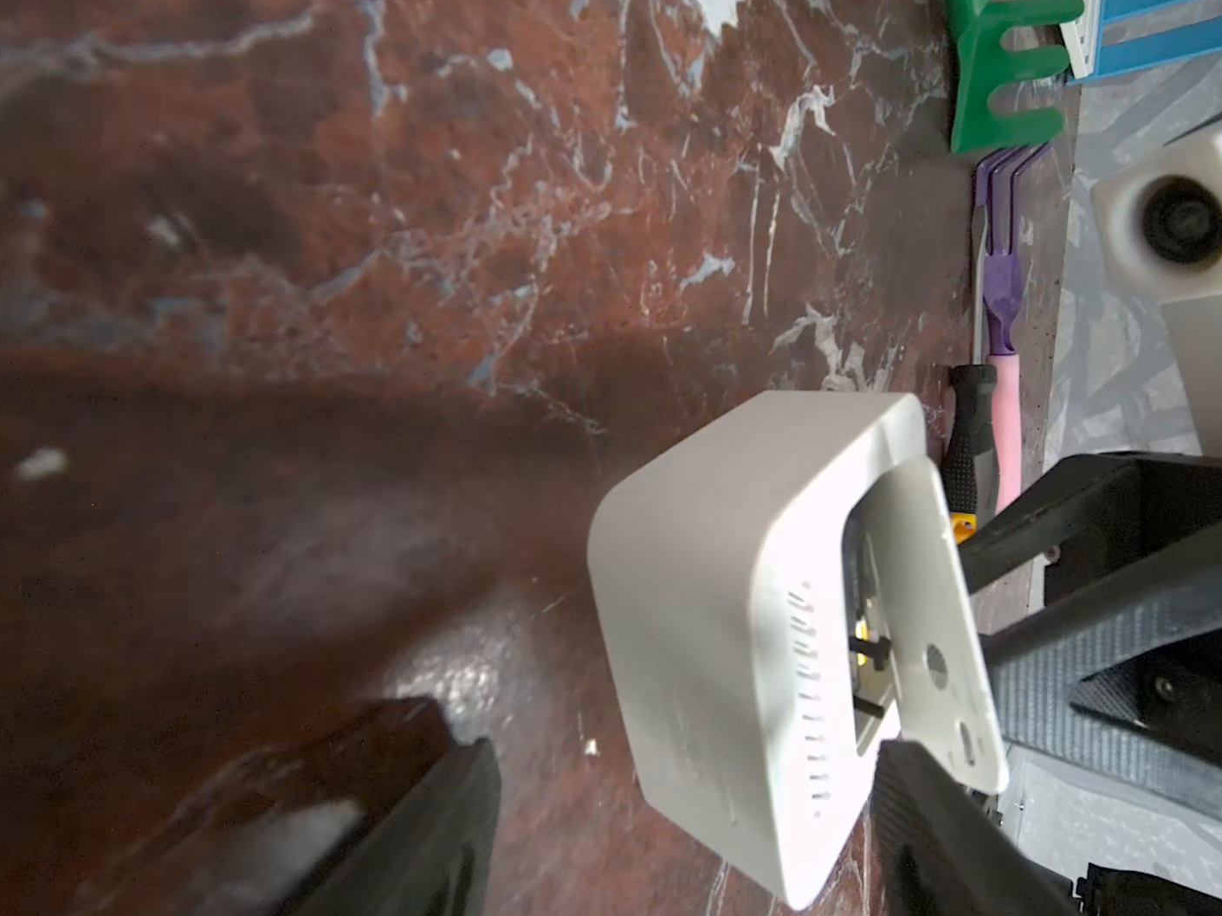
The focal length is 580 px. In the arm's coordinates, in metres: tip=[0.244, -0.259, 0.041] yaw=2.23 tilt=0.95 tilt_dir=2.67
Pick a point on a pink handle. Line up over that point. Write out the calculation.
Pink handle: at (1012, 437)
Where the gripper would land: (558, 705)
Error right in the image ≈ 0.318 m
Error up in the image ≈ 0.023 m
Image right, in the arm's axes = (cos(yaw), sin(yaw)) = (cos(2.23), sin(2.23)) = (-0.612, 0.790)
Image up, in the arm's axes = (-sin(yaw), cos(yaw)) = (-0.790, -0.612)
Move = error right × image right + error up × image up = 0.318 × (-0.612, 0.790) + 0.023 × (-0.790, -0.612) = (-0.213, 0.237) m
Target = tip + move = (0.244, -0.259) + (-0.213, 0.237) = (0.031, -0.022) m
Distance to move = √((-0.213)² + 0.237²) = 0.319 m
Lined up already (within 0.02 m)? 0.319 ≥ 0.02, so no
